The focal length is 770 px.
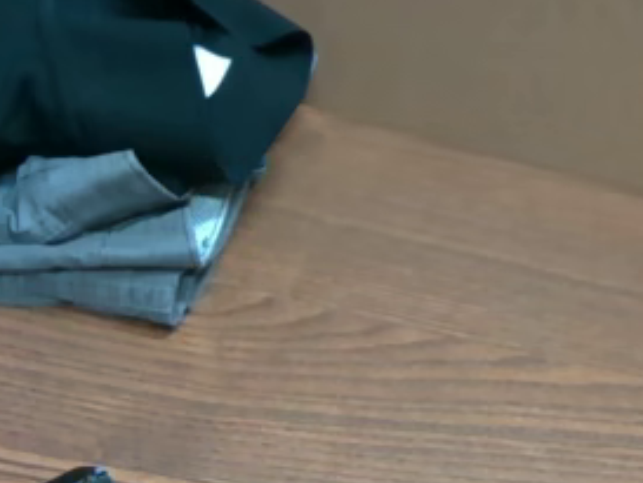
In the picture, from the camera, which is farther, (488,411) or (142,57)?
(142,57)

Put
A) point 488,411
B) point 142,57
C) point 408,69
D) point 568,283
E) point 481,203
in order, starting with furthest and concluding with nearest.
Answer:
point 408,69
point 481,203
point 568,283
point 142,57
point 488,411

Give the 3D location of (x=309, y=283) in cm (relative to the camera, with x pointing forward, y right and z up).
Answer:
(41.9, -0.4, -2.3)

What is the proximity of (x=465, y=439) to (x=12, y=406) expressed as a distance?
18.1cm

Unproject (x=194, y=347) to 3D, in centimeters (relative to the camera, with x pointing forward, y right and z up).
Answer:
(36.4, -5.4, -4.8)

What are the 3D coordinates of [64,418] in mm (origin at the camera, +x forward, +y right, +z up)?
(320, -95, -68)

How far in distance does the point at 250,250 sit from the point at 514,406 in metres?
0.17

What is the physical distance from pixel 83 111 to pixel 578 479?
0.27m

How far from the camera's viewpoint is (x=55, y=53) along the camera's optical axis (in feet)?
1.23

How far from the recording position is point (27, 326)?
359 mm

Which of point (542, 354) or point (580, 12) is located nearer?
point (542, 354)

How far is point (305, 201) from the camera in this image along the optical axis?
49.3 centimetres

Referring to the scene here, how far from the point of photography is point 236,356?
14.31 inches

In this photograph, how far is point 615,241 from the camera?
526 mm

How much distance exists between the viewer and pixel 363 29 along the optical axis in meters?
0.57

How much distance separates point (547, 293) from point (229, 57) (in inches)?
8.88

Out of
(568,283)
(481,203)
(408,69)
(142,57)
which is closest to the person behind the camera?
(142,57)

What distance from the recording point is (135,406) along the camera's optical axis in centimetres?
32.9

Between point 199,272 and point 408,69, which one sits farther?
point 408,69

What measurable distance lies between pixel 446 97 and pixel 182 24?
246mm

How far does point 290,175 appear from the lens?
0.52 meters

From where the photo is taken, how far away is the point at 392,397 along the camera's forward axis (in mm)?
356

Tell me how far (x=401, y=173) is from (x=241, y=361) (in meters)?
0.23
